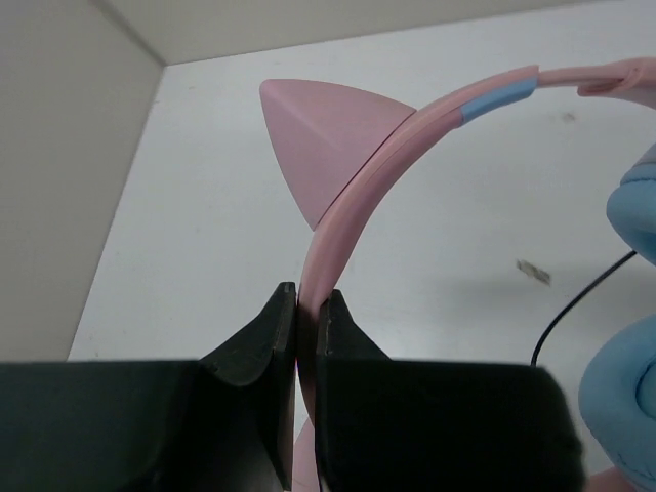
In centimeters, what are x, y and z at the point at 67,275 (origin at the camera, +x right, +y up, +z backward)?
(-34.4, -3.3, -52.5)

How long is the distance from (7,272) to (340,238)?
507 millimetres

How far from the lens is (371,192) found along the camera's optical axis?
0.117 metres

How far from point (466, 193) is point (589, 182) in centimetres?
11.1

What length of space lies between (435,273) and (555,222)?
120mm

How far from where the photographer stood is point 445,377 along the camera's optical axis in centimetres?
3.3

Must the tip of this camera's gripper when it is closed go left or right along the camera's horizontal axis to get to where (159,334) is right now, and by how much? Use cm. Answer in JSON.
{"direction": "left", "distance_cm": 19.8}

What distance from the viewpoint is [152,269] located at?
521 mm

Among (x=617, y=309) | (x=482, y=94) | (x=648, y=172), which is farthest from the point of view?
(x=617, y=309)

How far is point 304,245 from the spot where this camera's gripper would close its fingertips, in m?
0.308

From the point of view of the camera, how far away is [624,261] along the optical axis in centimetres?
34.4

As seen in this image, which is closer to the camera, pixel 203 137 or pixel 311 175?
pixel 311 175

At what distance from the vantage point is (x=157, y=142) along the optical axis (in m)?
0.598

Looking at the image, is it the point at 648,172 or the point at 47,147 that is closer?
the point at 648,172

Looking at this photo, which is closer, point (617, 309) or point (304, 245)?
point (617, 309)

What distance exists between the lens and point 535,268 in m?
0.368

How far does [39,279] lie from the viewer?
49.3cm

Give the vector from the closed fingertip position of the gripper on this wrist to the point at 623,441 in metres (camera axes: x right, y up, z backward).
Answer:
(0.120, -0.057, -0.004)

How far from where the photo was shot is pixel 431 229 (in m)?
0.413

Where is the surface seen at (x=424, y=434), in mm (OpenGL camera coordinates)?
(7, -14, -30)

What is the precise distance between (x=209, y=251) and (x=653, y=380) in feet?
1.446

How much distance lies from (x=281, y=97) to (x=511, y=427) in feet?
0.395

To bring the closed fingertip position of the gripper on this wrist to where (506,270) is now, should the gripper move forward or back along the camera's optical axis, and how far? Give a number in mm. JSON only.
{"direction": "forward", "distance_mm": 226}

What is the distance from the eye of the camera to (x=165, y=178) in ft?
1.860

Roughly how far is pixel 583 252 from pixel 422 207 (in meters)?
0.153

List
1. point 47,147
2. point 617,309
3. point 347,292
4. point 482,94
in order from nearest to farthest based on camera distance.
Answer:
point 482,94 → point 617,309 → point 347,292 → point 47,147

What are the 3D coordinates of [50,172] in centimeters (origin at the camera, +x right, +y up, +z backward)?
(-34.9, 9.7, -50.1)
